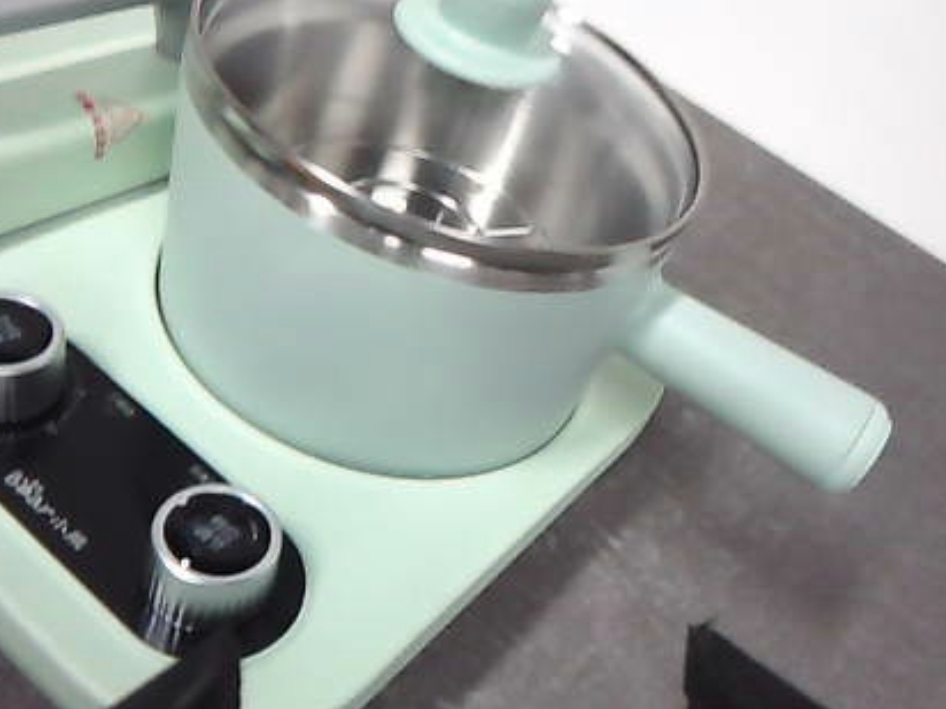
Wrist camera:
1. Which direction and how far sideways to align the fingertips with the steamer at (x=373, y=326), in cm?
2.4 left
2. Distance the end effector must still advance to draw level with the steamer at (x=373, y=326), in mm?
162
